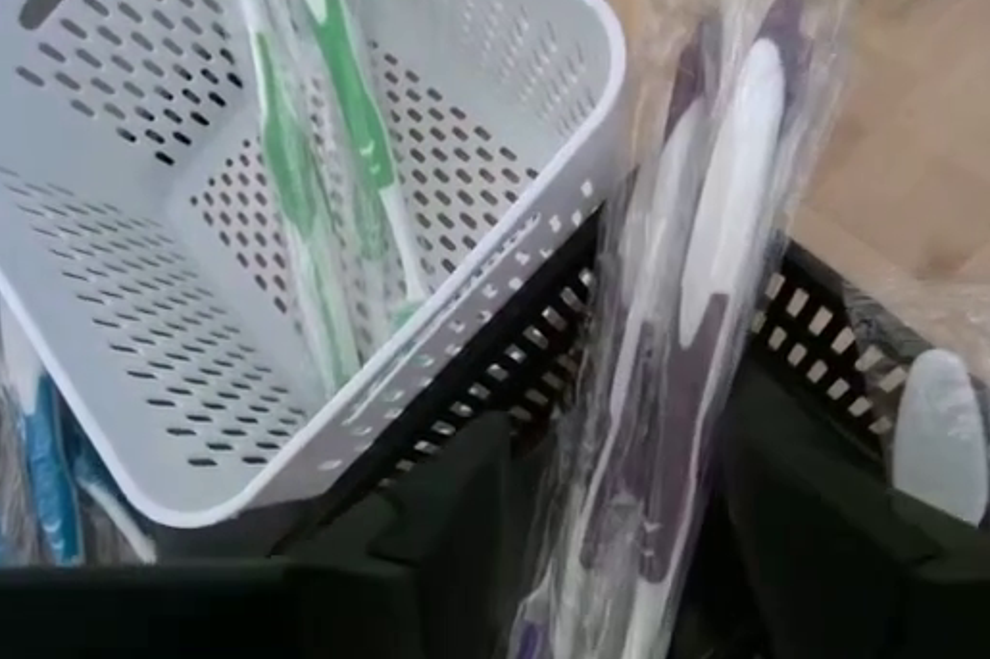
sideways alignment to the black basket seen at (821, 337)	Right by 2.2 inches
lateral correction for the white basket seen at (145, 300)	Left
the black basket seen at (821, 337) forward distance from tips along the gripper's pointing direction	1.9 inches
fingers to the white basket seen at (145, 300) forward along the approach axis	3.6 inches
